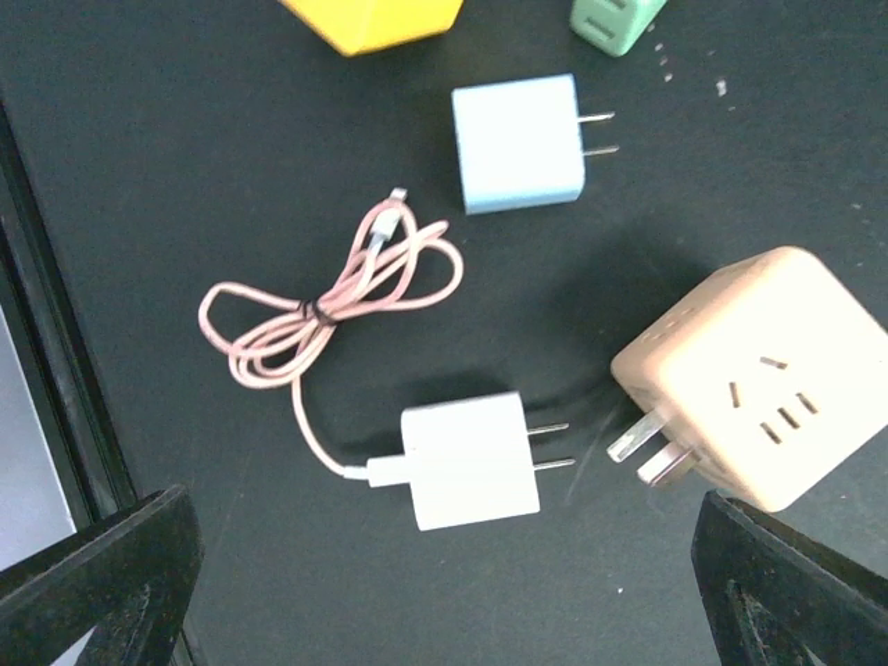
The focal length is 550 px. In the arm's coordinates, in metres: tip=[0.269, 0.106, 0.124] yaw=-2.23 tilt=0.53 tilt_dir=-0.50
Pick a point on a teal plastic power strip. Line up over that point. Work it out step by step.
Teal plastic power strip: pixel (612, 24)
Spot straight below the gripper: (474, 454)
Offset right in the image ≈ 0.049 m
Offset up in the image ≈ 0.153 m
Image right, in the arm's axes = (cos(yaw), sin(yaw)) = (cos(-2.23), sin(-2.23)) = (-0.612, -0.790)
Image up, in the arm's axes = (-sin(yaw), cos(yaw)) = (0.790, -0.612)
Move = offset right × image right + offset up × image up = 0.049 × (-0.612, -0.790) + 0.153 × (0.790, -0.612) = (0.091, -0.132) m
New position = tip + move = (0.269, 0.106) + (0.091, -0.132) = (0.360, -0.026) m
Distance to move = √(0.091² + (-0.132)²) = 0.160 m
Lined up before the move (within 0.02 m)? 0.160 ≥ 0.02, so no
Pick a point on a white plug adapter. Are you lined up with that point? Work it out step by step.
White plug adapter: pixel (759, 375)
Spot straight below the gripper: (474, 454)
Offset right in the image ≈ 0.080 m
Offset up in the image ≈ 0.028 m
Image right, in the arm's axes = (cos(yaw), sin(yaw)) = (cos(-2.23), sin(-2.23)) = (-0.612, -0.790)
Image up, in the arm's axes = (-sin(yaw), cos(yaw)) = (0.790, -0.612)
Move = offset right × image right + offset up × image up = 0.080 × (-0.612, -0.790) + 0.028 × (0.790, -0.612) = (-0.027, -0.080) m
New position = tip + move = (0.269, 0.106) + (-0.027, -0.080) = (0.242, 0.026) m
Distance to move = √((-0.027)² + (-0.080)²) = 0.084 m
Lined up (within 0.02 m)? 0.084 ≥ 0.02, so no
